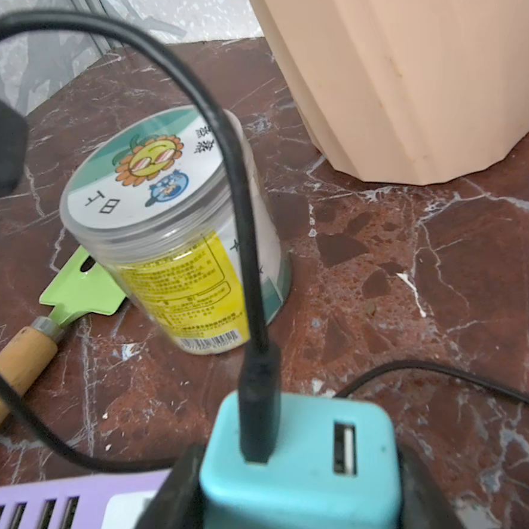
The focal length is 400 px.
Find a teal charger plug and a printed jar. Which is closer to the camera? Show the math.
Teal charger plug: at (302, 516), depth ≈ 7.4 cm
Printed jar: at (146, 199), depth ≈ 15.5 cm
Depths: 7.4 < 15.5
Answer: teal charger plug
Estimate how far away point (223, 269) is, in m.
0.17
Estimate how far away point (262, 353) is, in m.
0.08
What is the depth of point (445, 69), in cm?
17.9
